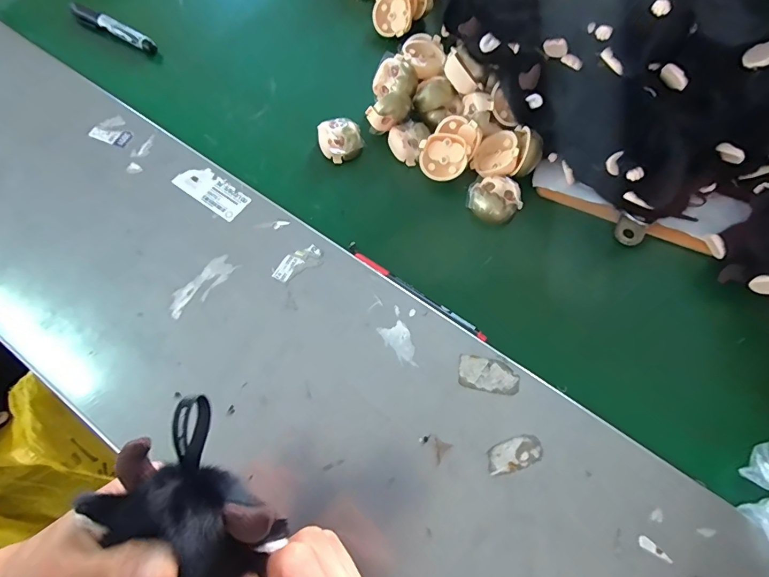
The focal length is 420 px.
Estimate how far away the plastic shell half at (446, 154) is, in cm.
43.8
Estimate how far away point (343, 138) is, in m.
0.443
